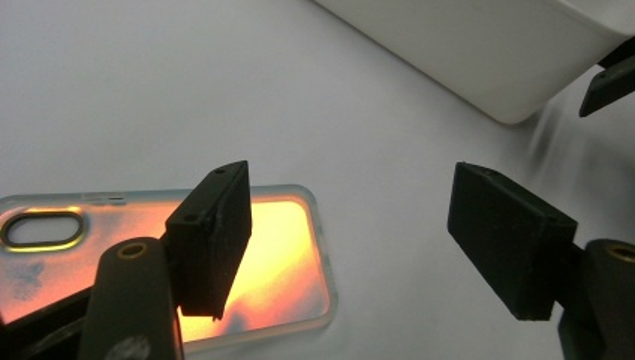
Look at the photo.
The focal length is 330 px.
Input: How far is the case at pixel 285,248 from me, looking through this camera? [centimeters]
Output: Its depth is about 17.0 cm.
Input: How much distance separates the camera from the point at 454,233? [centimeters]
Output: Roughly 10.8 cm.
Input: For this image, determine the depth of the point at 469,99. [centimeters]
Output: 26.9 cm.
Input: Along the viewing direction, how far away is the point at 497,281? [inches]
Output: Somewhere near 3.3 in.
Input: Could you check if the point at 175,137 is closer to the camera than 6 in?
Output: No.
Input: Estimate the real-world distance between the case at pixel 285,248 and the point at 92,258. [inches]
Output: About 3.5 in apart.
